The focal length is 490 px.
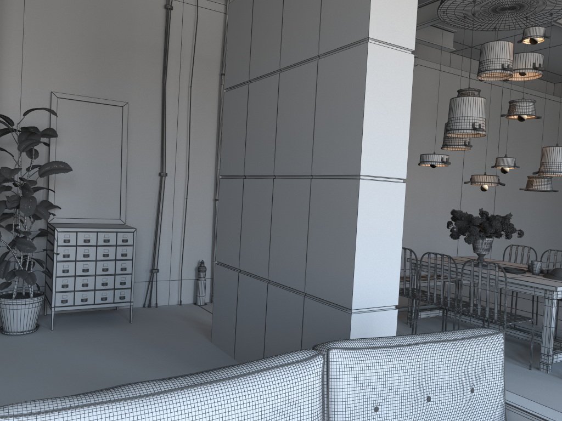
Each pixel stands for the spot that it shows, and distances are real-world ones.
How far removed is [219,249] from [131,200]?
176 centimetres

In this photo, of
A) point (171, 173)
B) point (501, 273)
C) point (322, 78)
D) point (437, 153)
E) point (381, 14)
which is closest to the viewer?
point (381, 14)

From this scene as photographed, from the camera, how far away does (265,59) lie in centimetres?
396

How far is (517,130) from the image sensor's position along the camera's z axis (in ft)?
31.8

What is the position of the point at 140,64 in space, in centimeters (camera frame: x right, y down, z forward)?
(-166, -173, 577)

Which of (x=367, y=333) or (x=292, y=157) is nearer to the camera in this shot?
(x=367, y=333)

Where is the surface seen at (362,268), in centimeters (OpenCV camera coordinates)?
(50, 36, 298)

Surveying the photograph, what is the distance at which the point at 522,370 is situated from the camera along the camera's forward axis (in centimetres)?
442

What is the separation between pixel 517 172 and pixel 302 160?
25.6 ft

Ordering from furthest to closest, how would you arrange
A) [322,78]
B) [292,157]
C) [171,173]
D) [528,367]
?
1. [171,173]
2. [528,367]
3. [292,157]
4. [322,78]

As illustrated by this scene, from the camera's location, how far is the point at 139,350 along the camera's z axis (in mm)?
4375

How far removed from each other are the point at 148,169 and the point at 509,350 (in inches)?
177

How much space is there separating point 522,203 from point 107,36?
330 inches

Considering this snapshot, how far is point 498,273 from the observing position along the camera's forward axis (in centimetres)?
425

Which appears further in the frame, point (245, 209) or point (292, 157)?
point (245, 209)

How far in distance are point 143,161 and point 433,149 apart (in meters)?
5.06

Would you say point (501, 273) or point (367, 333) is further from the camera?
point (501, 273)

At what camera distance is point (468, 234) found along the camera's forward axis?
525cm

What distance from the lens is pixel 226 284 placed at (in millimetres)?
4460

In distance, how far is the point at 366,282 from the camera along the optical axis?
3002 millimetres

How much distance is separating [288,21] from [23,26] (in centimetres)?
316

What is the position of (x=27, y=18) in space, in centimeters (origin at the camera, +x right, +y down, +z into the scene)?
(-267, -202, 513)

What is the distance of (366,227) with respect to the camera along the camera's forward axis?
2.98 m
